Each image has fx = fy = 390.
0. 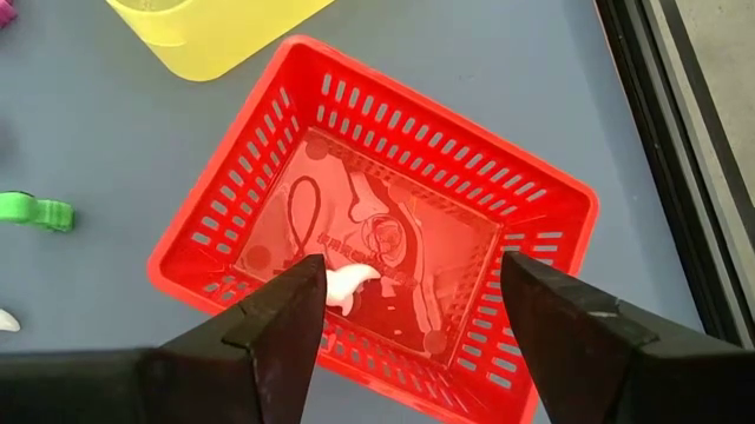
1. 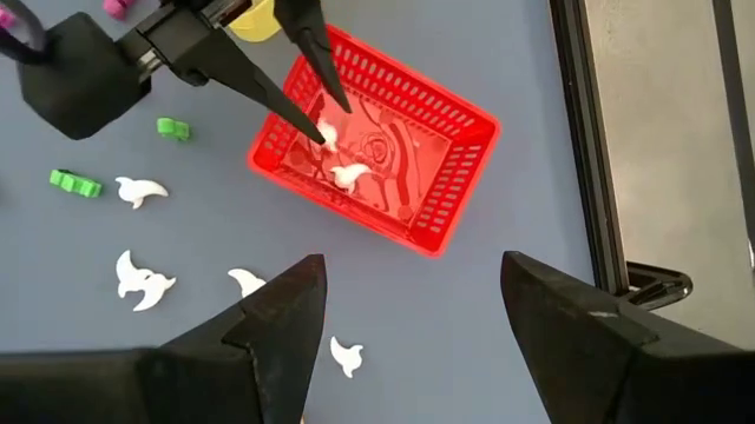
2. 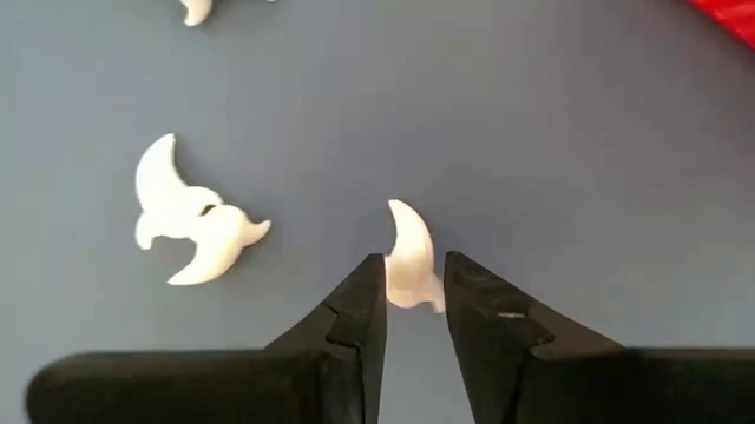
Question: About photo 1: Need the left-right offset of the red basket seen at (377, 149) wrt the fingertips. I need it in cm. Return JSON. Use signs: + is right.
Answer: {"right_cm": -0.9}

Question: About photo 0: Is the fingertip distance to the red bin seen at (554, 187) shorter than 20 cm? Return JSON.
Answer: {"estimate": true}

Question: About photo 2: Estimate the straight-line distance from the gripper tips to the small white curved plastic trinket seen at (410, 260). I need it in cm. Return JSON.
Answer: {"estimate_cm": 1.3}

